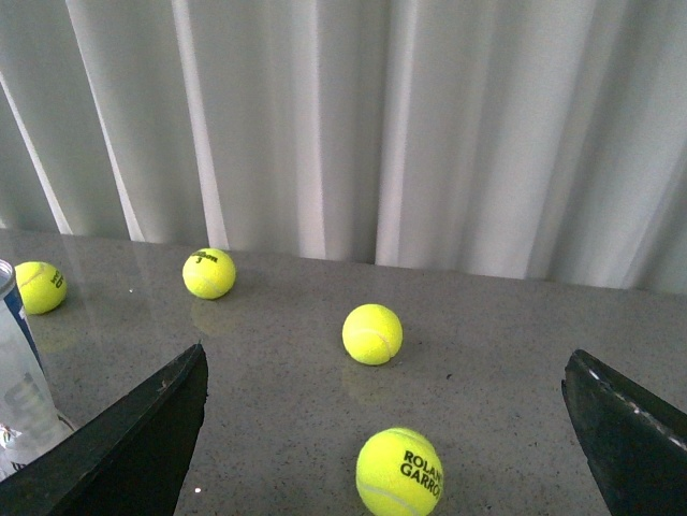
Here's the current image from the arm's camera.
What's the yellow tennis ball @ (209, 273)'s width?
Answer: 7 centimeters.
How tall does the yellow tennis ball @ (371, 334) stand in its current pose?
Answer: 6 centimeters.
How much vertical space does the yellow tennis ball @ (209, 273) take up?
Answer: 6 centimeters.
